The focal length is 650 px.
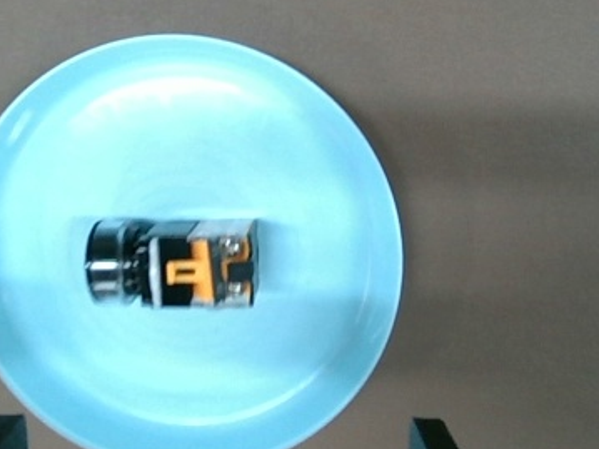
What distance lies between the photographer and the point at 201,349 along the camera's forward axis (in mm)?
284

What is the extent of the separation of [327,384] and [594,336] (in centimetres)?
11.7

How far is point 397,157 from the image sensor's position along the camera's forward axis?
0.27 meters

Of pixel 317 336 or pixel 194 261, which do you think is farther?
pixel 317 336

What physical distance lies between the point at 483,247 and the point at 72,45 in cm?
19.2

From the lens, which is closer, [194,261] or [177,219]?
[194,261]

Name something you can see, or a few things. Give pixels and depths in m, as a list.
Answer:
- blue plate [29, 136]: 0.259 m

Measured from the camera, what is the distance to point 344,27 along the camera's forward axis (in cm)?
26.1

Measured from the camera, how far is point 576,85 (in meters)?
0.27

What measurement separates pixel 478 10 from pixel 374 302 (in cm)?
12.4

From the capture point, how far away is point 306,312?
0.28m

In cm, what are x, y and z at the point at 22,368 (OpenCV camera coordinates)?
(-12.2, 6.3, 27.9)

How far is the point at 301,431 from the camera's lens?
0.907 feet

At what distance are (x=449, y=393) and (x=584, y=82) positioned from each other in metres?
0.14

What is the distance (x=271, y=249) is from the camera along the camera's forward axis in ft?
0.90

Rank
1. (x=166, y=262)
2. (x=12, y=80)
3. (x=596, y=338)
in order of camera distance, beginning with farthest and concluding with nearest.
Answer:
(x=596, y=338)
(x=12, y=80)
(x=166, y=262)

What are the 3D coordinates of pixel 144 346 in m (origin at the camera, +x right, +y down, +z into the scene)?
(-0.069, 0.054, 0.284)

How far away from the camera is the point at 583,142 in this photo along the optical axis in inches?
10.62
